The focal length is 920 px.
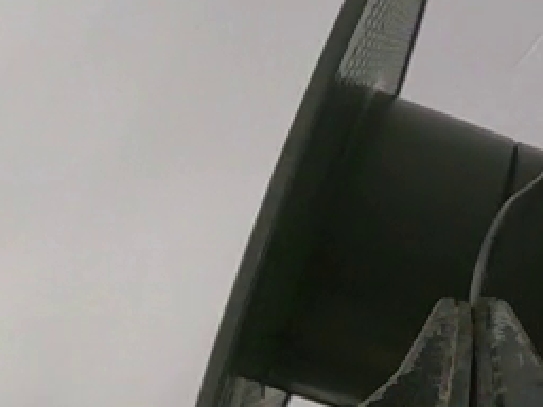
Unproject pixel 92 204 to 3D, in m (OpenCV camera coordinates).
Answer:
(-0.136, 0.001, 0.771)

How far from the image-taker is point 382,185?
0.198 m

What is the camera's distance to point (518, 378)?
0.104 metres

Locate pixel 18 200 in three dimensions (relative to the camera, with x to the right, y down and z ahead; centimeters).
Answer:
(-19.4, -0.2, 78.3)

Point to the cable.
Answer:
(484,253)

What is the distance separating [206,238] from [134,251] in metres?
0.058

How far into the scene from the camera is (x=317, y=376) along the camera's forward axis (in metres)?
0.198

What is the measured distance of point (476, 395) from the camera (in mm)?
101

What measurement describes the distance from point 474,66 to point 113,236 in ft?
1.037

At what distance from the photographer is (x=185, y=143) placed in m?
0.759

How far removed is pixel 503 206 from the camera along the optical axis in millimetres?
195

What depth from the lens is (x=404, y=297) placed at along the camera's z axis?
0.191 metres

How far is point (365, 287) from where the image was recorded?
7.55 inches
